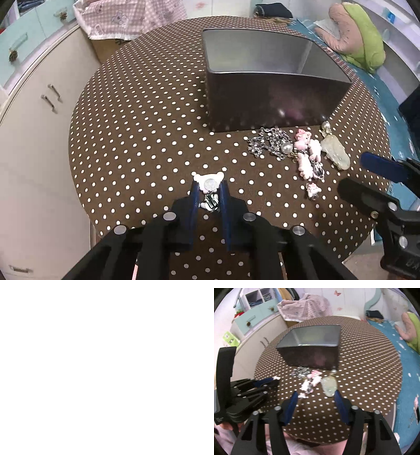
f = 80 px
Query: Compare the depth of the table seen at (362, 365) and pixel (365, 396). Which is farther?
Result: the table seen at (362, 365)
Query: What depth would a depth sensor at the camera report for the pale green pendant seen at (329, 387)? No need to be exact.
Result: 15 cm
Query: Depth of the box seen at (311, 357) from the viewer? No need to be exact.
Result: 16 cm
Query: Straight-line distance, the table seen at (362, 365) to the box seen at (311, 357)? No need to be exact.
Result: 12 cm
